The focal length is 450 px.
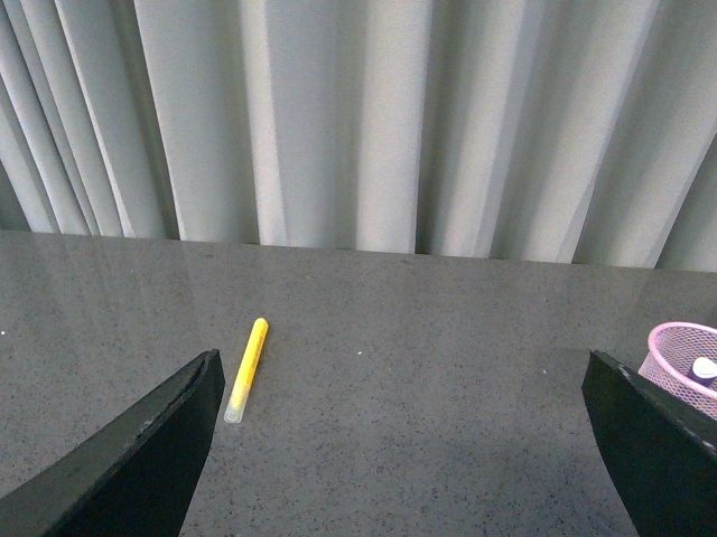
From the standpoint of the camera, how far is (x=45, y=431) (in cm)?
37.6

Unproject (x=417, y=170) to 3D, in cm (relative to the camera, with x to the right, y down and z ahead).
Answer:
(7.9, -14.0, 60.1)

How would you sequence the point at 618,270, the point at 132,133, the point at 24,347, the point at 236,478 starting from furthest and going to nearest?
1. the point at 618,270
2. the point at 132,133
3. the point at 24,347
4. the point at 236,478

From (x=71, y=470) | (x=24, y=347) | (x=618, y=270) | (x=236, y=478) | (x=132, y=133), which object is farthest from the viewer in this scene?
(x=618, y=270)

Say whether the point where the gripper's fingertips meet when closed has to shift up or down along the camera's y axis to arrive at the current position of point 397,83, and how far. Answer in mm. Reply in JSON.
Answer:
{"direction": "up", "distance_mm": 252}

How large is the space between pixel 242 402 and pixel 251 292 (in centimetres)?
18.8

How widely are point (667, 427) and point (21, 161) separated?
0.763m

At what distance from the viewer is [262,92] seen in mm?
548

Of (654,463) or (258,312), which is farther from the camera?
(258,312)

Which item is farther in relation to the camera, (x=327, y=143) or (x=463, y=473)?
(x=327, y=143)

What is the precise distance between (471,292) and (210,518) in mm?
401

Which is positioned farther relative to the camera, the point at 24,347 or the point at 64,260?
the point at 64,260

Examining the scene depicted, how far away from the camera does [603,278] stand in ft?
2.085

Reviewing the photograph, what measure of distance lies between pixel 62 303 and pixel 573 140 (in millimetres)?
670

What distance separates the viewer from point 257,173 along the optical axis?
0.619 meters

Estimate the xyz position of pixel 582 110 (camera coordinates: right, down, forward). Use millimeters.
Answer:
(281, -207, 557)

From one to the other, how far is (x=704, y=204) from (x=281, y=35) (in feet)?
2.005

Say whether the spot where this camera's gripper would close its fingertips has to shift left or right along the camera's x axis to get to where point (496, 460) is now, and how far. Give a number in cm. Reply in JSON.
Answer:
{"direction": "right", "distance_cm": 10.7}

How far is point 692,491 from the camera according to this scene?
71 mm

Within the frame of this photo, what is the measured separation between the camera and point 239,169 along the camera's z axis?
0.643 meters

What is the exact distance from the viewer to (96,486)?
0.199 ft

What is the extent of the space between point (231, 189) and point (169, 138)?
11.1 centimetres

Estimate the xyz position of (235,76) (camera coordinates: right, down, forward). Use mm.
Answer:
(-157, -255, 572)

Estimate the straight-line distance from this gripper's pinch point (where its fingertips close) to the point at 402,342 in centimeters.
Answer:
39.8

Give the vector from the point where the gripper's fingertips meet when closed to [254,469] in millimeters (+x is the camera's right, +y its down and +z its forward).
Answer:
(-91, 133, 252)

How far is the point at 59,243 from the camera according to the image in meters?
0.654

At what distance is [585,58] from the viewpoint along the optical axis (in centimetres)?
53.2
